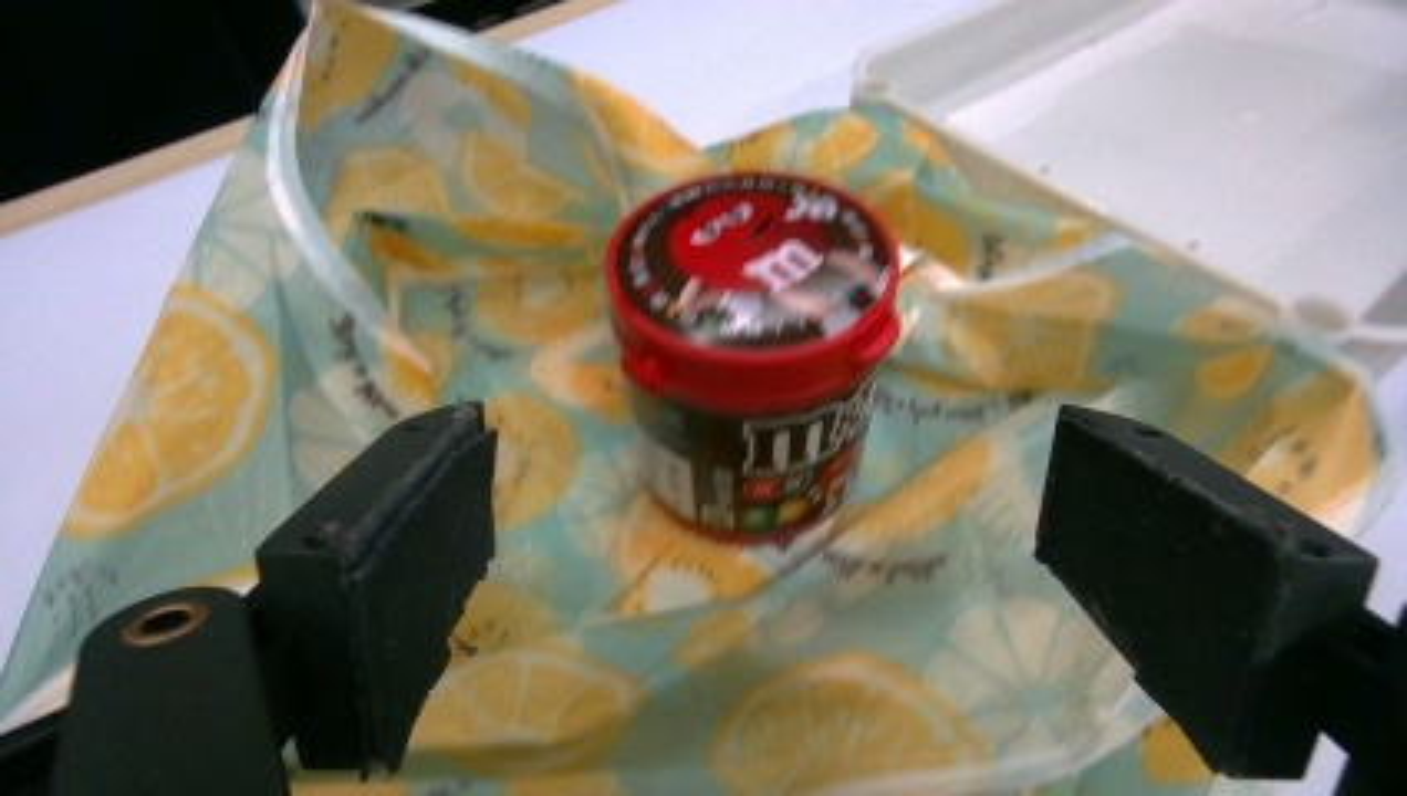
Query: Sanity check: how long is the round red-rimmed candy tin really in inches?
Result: 3.6 inches
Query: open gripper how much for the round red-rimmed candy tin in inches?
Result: 2.1 inches
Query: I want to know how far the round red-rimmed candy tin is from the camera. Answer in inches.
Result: 6.1 inches
